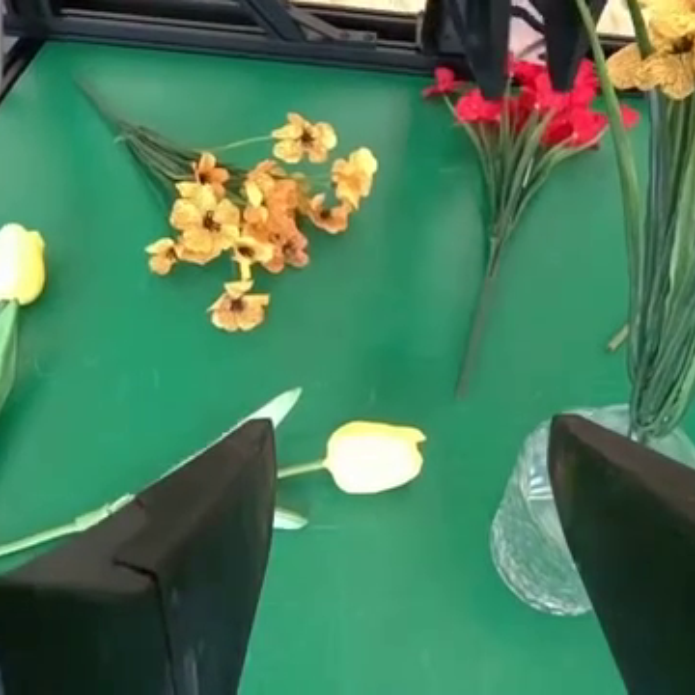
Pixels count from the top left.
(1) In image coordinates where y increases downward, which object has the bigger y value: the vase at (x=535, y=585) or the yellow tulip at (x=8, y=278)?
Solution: the vase
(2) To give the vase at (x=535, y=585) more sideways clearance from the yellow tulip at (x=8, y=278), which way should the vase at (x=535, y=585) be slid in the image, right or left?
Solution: right
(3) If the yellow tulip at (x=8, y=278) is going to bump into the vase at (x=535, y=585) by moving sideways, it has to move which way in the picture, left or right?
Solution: right
